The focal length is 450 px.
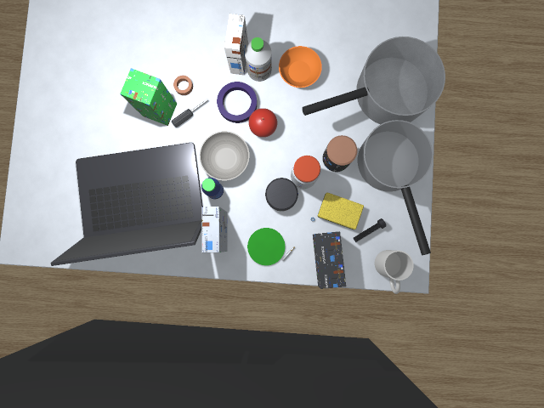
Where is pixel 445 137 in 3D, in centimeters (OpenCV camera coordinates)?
(75.4, -28.9, 193.8)

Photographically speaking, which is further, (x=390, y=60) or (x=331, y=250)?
(x=390, y=60)

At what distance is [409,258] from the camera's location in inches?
42.41

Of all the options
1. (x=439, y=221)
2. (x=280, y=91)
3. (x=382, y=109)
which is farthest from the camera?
(x=439, y=221)

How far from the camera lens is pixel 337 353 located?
1.563 m

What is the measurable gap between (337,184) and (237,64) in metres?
0.405

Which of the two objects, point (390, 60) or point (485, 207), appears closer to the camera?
point (390, 60)

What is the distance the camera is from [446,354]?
185.6 centimetres

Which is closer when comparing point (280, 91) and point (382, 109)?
point (382, 109)

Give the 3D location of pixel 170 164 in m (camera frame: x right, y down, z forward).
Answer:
(-0.269, -0.104, 1.181)

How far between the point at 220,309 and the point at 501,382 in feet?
3.944

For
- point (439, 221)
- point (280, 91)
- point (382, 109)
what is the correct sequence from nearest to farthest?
point (382, 109)
point (280, 91)
point (439, 221)

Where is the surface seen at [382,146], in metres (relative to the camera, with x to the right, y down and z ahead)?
(0.295, -0.153, 1.190)

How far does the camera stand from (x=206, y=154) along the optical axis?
46.29 inches

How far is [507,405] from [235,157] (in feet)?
5.139

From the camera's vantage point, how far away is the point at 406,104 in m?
1.200

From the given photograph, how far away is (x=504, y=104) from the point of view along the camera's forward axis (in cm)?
195.0

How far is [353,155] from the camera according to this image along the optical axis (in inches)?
42.56

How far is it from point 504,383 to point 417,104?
1.324 meters

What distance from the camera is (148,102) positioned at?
1022 millimetres

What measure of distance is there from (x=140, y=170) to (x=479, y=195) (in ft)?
4.724

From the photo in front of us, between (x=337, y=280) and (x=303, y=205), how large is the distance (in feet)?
0.717

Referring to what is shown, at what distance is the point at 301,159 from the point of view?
106.9 centimetres
